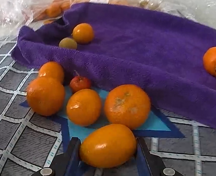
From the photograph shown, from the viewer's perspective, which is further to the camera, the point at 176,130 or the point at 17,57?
the point at 17,57

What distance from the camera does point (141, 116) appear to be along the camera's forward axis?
126mm

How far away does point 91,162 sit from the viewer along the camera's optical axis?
0.097 m

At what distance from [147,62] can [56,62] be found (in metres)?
0.116

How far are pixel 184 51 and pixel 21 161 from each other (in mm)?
263

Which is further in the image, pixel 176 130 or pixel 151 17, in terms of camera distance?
pixel 151 17

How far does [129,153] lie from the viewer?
99 mm

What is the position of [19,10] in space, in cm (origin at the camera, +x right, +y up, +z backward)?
(-21.3, 19.2, -30.7)

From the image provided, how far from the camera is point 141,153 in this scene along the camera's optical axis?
93 millimetres

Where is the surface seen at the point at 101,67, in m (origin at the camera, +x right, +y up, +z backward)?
(-0.007, 0.021, -0.160)

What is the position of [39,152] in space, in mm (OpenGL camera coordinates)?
(-61, -55, -120)

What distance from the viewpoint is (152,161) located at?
0.267ft

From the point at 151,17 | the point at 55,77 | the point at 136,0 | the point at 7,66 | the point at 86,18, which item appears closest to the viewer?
the point at 55,77

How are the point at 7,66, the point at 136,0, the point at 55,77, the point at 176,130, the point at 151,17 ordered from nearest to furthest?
the point at 176,130 → the point at 55,77 → the point at 7,66 → the point at 151,17 → the point at 136,0

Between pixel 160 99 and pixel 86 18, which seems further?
pixel 86 18

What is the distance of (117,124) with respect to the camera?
112 mm

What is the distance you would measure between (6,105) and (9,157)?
7.1 centimetres

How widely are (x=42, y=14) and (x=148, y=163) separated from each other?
41.6 cm

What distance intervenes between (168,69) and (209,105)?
8.1 centimetres

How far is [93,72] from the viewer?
166 millimetres

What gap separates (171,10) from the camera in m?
0.292

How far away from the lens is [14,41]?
267 millimetres

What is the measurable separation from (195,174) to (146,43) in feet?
0.653
